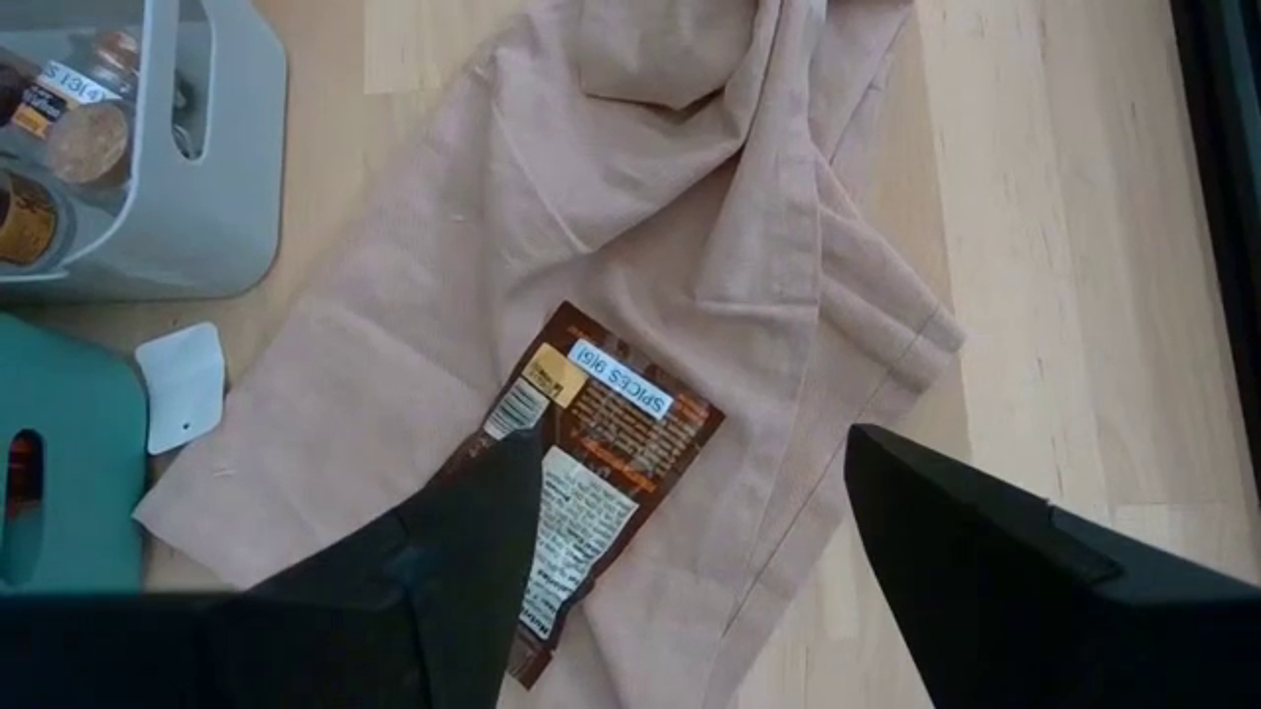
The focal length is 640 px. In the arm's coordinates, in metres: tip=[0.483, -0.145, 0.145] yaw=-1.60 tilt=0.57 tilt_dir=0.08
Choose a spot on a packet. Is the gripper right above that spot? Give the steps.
Packet: at (582, 463)
Spot straight below the gripper: (683, 474)
Offset right in the picture ≈ -0.037 m
Offset up in the picture ≈ 0.003 m
Picture right, in the arm's axes = (cos(yaw), sin(yaw)) = (cos(-1.60), sin(-1.60)) = (-0.029, -1.000)
Picture up, in the arm's axes = (-sin(yaw), cos(yaw)) = (1.000, -0.029)
Move = offset right × picture right + offset up × picture up = -0.037 × (-0.029, -1.000) + 0.003 × (1.000, -0.029) = (0.004, 0.037) m
Target = tip + move = (0.483, -0.145) + (0.004, 0.037) = (0.487, -0.108) m
Distance to move = √(0.004² + 0.037²) = 0.037 m
Lined up (within 0.02 m)? 0.037 ≥ 0.02, so no
